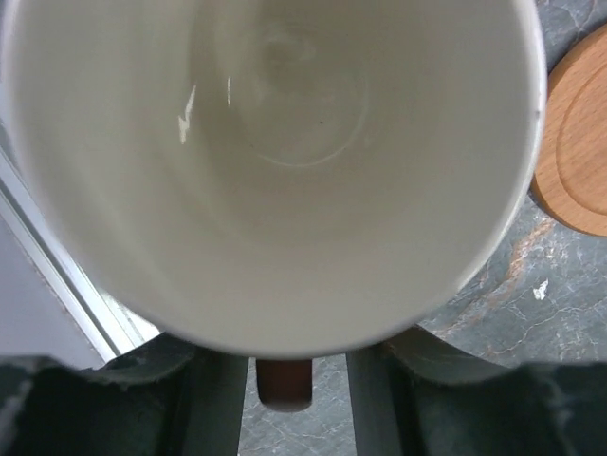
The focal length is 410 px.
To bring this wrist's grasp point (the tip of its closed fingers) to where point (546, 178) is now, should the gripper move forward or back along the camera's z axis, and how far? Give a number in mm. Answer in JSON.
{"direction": "forward", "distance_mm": 19}

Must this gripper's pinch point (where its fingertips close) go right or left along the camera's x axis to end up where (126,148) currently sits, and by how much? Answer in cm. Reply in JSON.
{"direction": "left", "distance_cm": 3.6}

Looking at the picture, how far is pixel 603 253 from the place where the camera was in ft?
0.614

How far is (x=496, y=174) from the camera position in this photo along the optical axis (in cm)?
7.7

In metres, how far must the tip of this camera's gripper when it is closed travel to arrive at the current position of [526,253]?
0.113

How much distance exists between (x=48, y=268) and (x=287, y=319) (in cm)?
23.3

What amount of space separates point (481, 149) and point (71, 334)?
0.273 m

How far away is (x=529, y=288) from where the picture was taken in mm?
195

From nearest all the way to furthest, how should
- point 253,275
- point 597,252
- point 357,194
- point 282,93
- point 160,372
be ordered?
point 160,372 → point 253,275 → point 357,194 → point 282,93 → point 597,252

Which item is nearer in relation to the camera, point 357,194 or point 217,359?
point 217,359

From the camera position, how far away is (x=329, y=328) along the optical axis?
0.241 ft

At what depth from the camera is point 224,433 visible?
0.292 ft

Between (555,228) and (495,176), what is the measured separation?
0.433ft

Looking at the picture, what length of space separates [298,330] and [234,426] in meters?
0.046

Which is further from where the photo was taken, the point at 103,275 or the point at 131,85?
the point at 131,85

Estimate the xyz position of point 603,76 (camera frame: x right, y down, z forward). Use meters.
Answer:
(0.113, -0.057, 0.153)

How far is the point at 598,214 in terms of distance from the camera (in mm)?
174

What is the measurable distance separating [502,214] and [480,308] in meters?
0.142

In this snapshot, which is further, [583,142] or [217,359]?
[583,142]

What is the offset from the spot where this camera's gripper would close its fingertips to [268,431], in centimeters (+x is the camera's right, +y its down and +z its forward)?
(-1.7, 9.7, 8.4)

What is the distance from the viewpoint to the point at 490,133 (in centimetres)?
7.9

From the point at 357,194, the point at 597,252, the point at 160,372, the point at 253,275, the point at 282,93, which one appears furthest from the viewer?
the point at 597,252

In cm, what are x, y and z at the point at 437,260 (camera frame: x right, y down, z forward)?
(2.5, 0.6, 7.6)

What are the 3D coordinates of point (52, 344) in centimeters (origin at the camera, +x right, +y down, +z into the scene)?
(-15.6, 7.2, 25.1)

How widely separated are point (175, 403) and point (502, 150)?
0.229 ft

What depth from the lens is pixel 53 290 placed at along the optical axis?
25.5 cm

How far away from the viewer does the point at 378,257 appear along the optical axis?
3.30 inches
